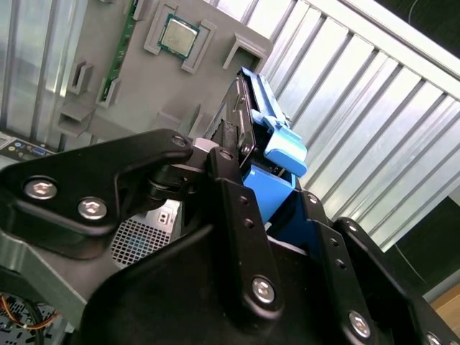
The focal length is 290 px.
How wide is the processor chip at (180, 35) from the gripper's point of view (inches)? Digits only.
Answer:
1.4
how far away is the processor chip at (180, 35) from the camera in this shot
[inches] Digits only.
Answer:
12.5
